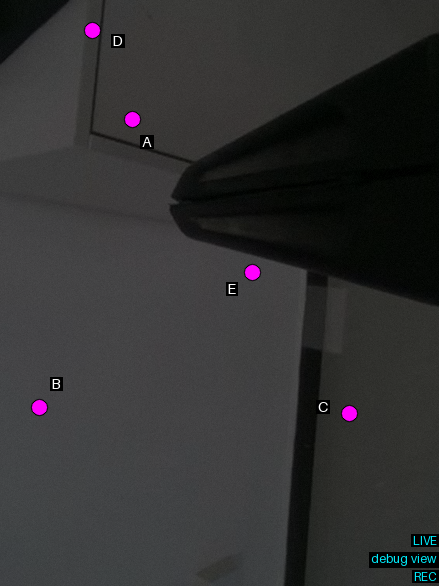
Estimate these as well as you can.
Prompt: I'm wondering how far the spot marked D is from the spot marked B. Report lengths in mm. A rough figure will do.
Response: 370

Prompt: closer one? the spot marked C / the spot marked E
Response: spot marked E

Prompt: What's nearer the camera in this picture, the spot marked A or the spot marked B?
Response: spot marked A

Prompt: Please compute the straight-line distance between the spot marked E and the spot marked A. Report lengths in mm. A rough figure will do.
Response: 484

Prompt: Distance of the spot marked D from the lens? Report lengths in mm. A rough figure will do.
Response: 224

